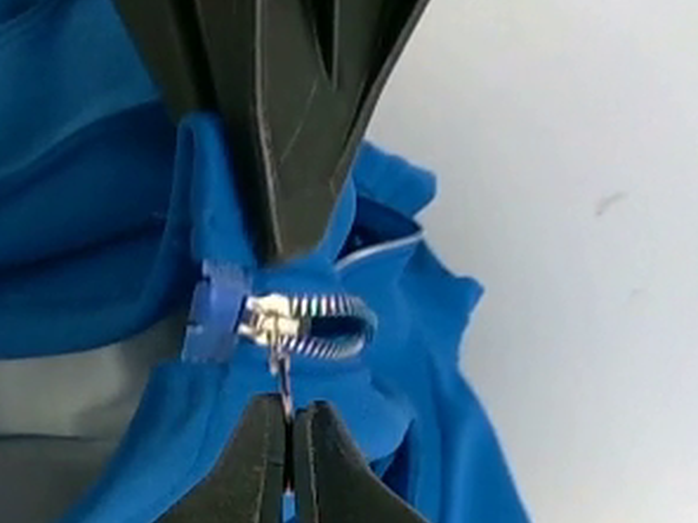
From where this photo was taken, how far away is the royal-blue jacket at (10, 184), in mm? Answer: about 215 mm
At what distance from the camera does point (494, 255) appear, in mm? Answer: about 775 mm
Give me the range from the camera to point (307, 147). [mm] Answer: about 171 mm
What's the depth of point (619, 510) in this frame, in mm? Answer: about 701 mm
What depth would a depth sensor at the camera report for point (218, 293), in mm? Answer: about 162 mm
